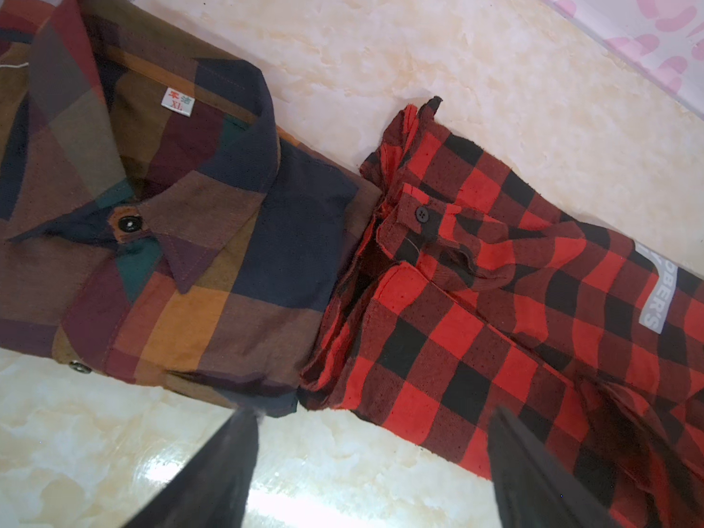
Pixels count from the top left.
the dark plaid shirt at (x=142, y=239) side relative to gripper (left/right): Left.
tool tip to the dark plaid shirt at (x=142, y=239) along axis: 13.2 cm.
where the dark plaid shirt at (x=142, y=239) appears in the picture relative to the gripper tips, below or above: Above.
